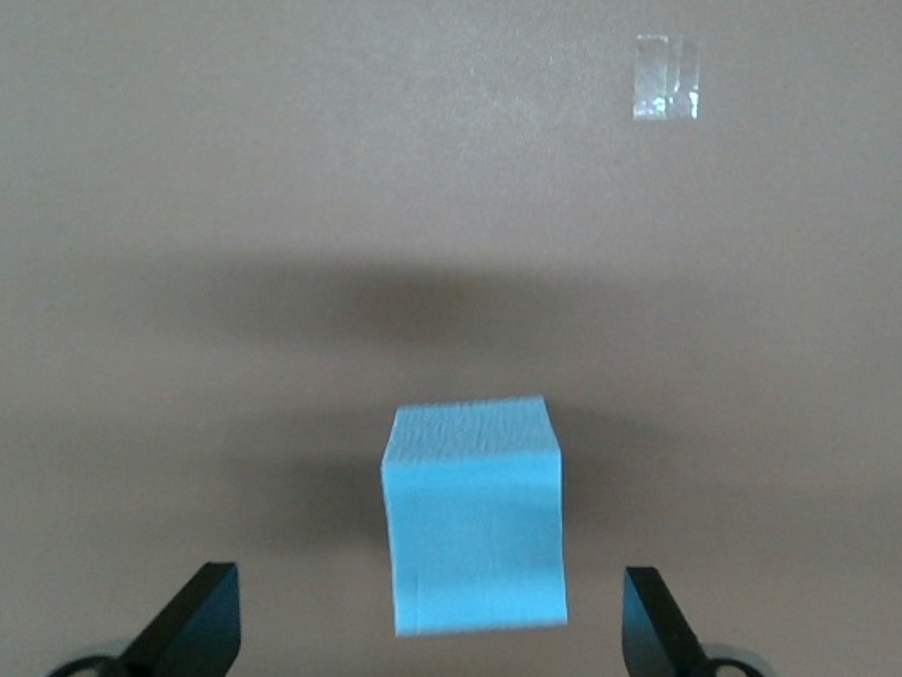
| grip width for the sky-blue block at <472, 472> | 5.6 centimeters |
